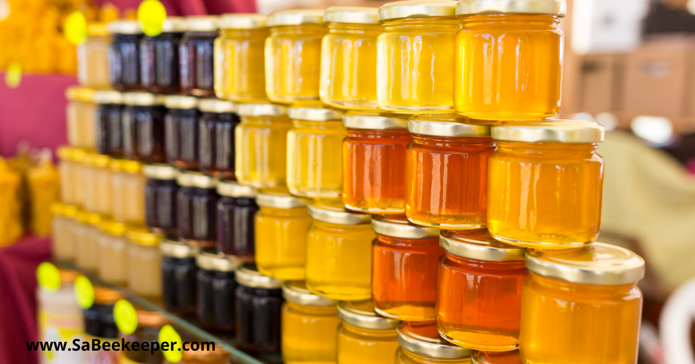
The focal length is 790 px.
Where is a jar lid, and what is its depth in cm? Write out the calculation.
Pixel: (588, 265)
Edge pixels: (526, 262), (643, 266)
Size in pixels = sqrt((643 - 526)**2 + (266 - 262)**2) = 117 px
Physical size ~ 6.8 cm
Distance from the camera = focal length * physical size / size in pixels = 790 * 6.8 / 117 = 45.9 cm
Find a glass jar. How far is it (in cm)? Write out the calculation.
Pixel: (545, 183)
Edge pixels: (537, 247), (553, 120)
Size in pixels = sqrt((553 - 537)**2 + (247 - 120)**2) = 128 px
Physical size ~ 7.5 cm
Distance from the camera = focal length * physical size / size in pixels = 790 * 7.5 / 128 = 46.3 cm
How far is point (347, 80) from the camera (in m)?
0.572
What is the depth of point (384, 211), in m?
0.563
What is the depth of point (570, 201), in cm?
46.3
